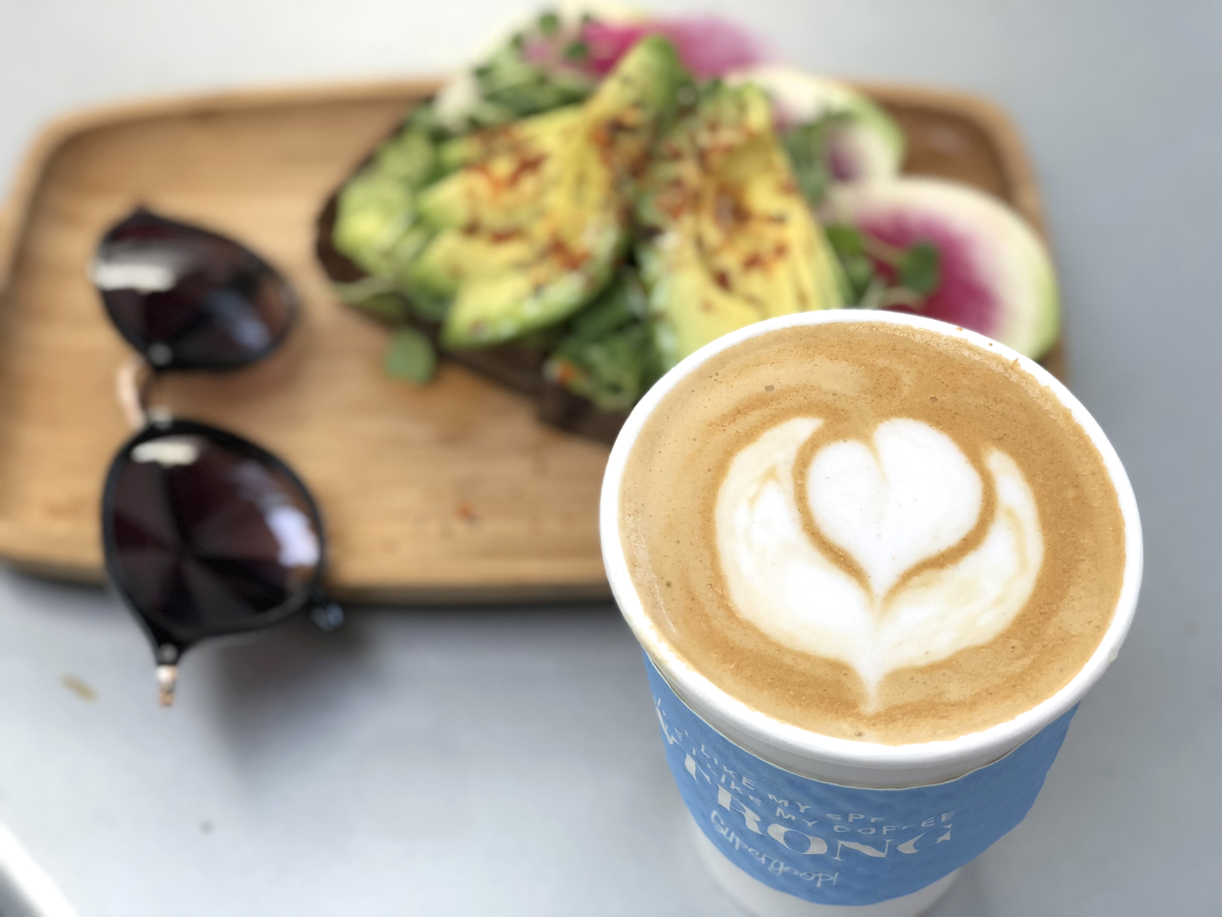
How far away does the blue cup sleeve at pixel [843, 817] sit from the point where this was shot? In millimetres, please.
316 millimetres, roughly.
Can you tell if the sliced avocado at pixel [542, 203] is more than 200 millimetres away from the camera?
yes
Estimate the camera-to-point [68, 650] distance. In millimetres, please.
It's about 425 millimetres away.
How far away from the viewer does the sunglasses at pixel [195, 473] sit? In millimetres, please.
It's 425 millimetres away.
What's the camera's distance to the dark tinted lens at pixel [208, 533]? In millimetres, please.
That's 417 millimetres.
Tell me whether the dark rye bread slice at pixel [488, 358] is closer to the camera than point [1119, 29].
yes
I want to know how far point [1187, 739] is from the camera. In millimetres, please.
I'd say 401 millimetres.
